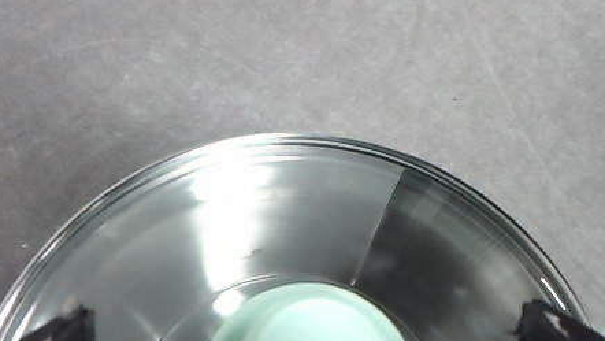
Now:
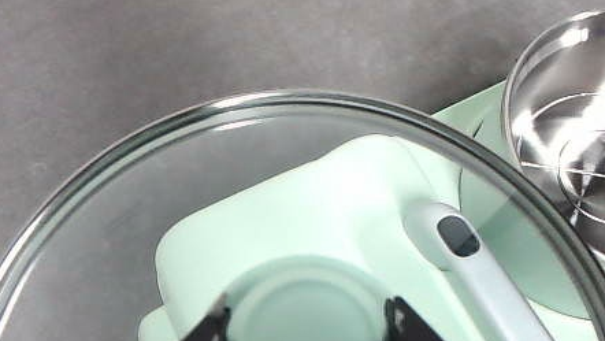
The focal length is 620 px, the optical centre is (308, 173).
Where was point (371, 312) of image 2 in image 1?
moved
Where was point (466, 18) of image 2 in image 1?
[109, 155]
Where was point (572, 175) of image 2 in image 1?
out of view
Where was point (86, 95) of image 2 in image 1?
out of view
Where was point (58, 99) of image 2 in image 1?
out of view
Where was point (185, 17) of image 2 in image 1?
out of view
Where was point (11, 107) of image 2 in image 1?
out of view
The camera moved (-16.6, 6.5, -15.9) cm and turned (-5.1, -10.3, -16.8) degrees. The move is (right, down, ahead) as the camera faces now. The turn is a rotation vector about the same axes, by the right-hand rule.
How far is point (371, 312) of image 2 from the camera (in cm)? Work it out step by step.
In image 1: it moved, so can't triangulate
Depth ≈ 11.0 cm
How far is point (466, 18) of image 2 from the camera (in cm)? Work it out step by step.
In image 1: (109, 155)
Lens distortion: small
Corrected for the turn = (109, 155) rotated by (5.1, 10.3, 16.8) degrees = (245, 62)
Shift in x = 245 - 466 = -221 px
Pixels from centre = 245 - 308 = -63 px
Depth = (focal length · move right - pixels from centre · move ahead) / shift = (620 · (-16.6) - (-63) · (-15.9)) / (-221) = (-10292 - 1001.7) / (-221) = -11293.7 / (-221) = 51.1 cm
